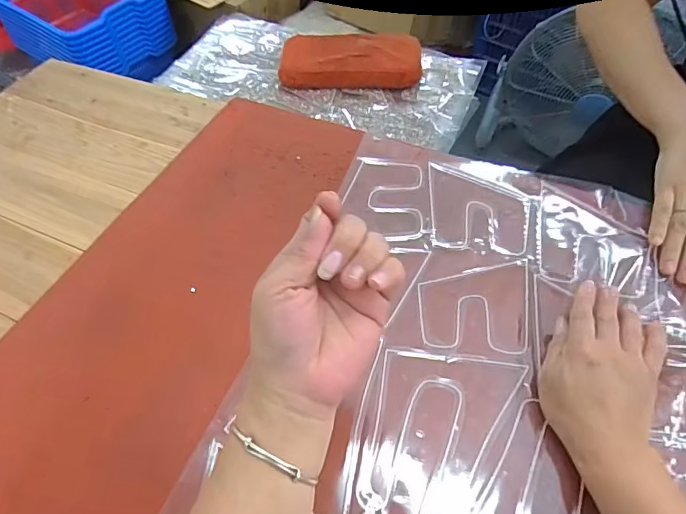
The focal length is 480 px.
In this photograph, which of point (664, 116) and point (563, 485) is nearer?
point (563, 485)

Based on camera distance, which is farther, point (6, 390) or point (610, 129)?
point (610, 129)

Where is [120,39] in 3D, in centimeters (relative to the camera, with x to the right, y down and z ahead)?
(-74.3, -72.6, 158.9)

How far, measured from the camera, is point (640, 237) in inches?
18.99

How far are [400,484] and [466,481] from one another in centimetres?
5.0

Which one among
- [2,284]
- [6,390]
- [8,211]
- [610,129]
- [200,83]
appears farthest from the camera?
[200,83]

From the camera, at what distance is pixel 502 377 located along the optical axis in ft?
1.380

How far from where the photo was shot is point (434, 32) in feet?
5.441

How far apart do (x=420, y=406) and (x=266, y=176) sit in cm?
31.5

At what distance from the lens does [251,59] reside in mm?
959

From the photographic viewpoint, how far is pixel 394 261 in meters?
0.274

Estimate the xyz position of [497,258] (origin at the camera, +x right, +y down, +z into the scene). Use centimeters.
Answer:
(15.5, 0.2, 49.1)

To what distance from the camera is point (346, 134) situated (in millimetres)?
616

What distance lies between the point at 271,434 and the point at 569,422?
0.232 m

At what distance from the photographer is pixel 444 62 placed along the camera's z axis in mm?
951

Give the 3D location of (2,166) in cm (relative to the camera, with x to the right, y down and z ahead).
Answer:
(-43.2, -11.4, 59.7)

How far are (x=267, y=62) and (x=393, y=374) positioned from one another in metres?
0.758

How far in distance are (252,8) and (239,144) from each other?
1.322 m

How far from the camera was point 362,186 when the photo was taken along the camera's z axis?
539 mm

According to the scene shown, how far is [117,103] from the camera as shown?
0.673 metres

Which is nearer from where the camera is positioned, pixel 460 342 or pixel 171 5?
pixel 460 342

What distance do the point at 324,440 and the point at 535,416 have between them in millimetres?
202

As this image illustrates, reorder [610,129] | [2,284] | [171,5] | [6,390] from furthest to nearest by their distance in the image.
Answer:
[171,5], [610,129], [2,284], [6,390]
